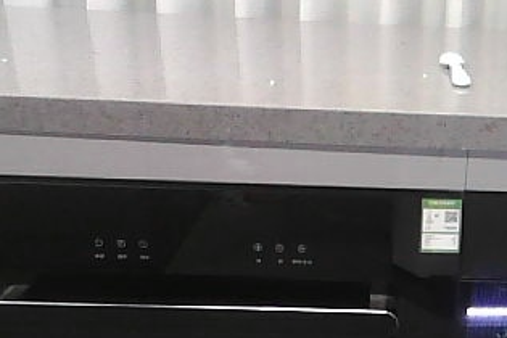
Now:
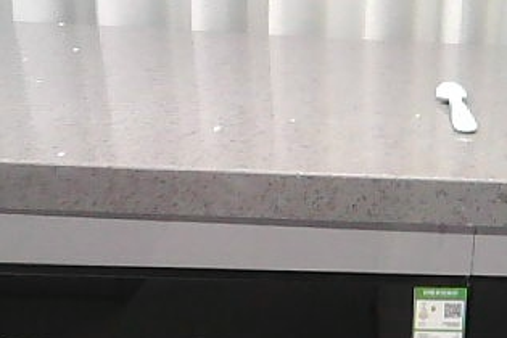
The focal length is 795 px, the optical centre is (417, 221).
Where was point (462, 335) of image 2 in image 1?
[459, 237]
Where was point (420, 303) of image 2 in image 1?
[427, 211]
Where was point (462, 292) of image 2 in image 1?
[458, 202]
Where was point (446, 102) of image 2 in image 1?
[447, 66]
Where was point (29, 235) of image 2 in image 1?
[138, 157]
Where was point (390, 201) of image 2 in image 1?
[403, 131]
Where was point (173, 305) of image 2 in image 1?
[241, 212]
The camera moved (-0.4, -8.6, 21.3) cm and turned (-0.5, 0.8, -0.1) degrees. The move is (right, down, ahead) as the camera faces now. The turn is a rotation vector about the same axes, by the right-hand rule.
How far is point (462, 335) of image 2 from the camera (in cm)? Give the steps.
Same point in image 1: (459, 237)
Lens distortion: small
Corrected for the turn = (459, 237) rotated by (0.5, -0.8, 0.1) degrees = (448, 230)
Disparity in y = 230 − 335 = -105 px
Pixels from centre = 230 − 221 = 9 px
Depth = (focal length × move down − pixels from centre × move ahead) ÷ disparity = (795 × (-8.6) − 9 × 21.3) ÷ (-105) = (-6837 − 191.7) ÷ (-105) = -7028.7 ÷ (-105) = 66.9 cm
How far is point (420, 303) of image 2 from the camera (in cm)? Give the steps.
Same point in image 1: (427, 211)
Lens distortion: small
Corrected for the turn = (427, 211) rotated by (0.5, -0.8, 0.1) degrees = (416, 204)
Disparity in y = 204 − 303 = -99 px
Pixels from centre = 204 − 221 = -17 px
Depth = (focal length × move down − pixels from centre × move ahead) ÷ disparity = (795 × (-8.6) − (-17) × 21.3) ÷ (-99) = (-6837 − (-362.1)) ÷ (-99) = -6474.9 ÷ (-99) = 65.4 cm
